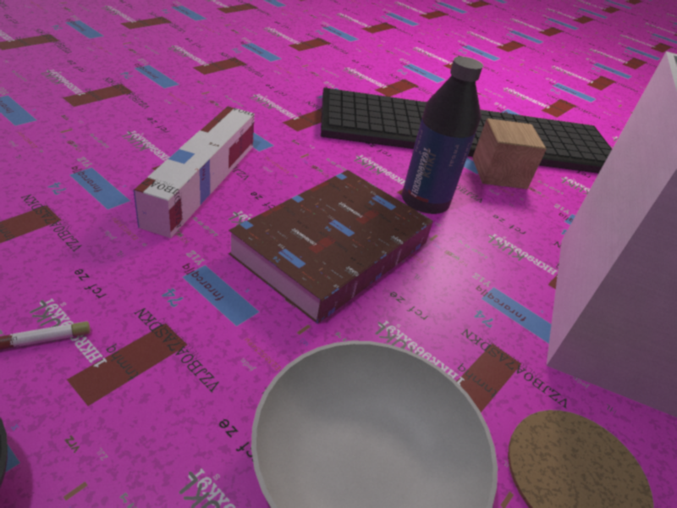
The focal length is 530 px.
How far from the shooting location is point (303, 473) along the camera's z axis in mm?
356

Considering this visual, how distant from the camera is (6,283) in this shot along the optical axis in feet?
1.466

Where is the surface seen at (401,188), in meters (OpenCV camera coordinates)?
(0.077, -0.080, 0.646)

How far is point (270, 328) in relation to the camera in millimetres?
452

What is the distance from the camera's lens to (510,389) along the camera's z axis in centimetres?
44.2

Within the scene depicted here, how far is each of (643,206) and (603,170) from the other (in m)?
0.182

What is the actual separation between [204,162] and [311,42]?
521 millimetres

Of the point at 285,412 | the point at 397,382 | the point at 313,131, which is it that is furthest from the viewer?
the point at 313,131

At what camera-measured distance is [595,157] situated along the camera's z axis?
2.463 feet

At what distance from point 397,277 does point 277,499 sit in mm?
257

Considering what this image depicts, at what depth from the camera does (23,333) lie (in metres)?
0.401

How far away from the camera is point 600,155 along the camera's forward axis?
0.756m

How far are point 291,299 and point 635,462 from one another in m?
0.302

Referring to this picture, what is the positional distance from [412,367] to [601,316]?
0.154 meters

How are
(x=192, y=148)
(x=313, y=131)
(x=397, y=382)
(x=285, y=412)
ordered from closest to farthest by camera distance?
(x=285, y=412) → (x=397, y=382) → (x=192, y=148) → (x=313, y=131)

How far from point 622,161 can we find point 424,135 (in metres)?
0.191

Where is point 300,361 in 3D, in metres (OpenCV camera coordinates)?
(-0.027, 0.079, 0.387)

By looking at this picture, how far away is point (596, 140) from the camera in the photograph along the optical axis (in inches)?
31.19

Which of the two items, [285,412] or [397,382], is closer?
[285,412]

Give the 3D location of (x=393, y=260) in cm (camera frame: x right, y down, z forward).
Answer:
(5.5, 0.6, 52.5)

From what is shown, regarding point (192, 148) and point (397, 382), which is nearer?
point (397, 382)

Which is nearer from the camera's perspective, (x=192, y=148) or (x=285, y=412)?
(x=285, y=412)

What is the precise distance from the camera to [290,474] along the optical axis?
1.147 feet
